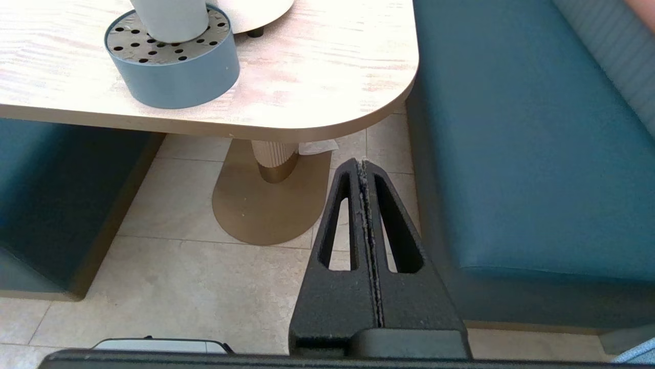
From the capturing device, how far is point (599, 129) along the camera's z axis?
0.751m

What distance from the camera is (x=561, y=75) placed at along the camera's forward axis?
2.836 feet

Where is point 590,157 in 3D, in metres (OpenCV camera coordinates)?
(0.568, -0.061, 0.701)

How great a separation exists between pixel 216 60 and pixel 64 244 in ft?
2.531

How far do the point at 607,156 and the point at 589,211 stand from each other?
7.00 inches

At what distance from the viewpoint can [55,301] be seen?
0.913 metres

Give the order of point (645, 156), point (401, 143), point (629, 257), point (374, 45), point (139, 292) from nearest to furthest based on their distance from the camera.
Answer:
point (374, 45), point (629, 257), point (645, 156), point (139, 292), point (401, 143)

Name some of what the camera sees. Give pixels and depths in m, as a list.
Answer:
- cup (171, 21): 0.298 m

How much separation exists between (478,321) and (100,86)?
0.890m

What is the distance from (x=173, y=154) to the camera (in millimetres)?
1222

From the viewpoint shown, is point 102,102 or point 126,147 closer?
point 102,102

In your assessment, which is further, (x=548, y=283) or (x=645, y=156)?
(x=645, y=156)

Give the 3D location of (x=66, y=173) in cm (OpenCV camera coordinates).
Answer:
(-62.8, -3.0, 78.2)

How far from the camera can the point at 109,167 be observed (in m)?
0.939

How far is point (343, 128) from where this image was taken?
32.9 centimetres

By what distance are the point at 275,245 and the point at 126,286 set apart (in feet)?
1.434

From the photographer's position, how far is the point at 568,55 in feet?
3.026

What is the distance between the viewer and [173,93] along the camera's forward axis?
311 millimetres
